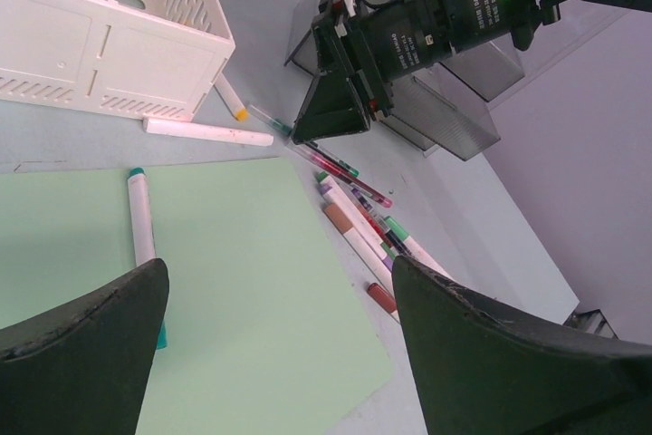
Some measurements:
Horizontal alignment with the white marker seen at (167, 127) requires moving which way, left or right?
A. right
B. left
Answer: B
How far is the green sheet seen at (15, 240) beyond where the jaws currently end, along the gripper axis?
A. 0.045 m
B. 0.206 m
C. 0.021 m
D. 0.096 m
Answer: A
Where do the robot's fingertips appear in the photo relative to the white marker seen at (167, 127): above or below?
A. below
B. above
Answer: A
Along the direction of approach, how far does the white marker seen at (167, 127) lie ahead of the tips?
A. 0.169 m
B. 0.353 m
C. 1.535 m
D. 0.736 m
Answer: A
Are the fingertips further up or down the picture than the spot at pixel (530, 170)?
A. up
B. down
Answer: B
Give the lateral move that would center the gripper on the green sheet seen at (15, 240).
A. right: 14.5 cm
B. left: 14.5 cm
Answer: B
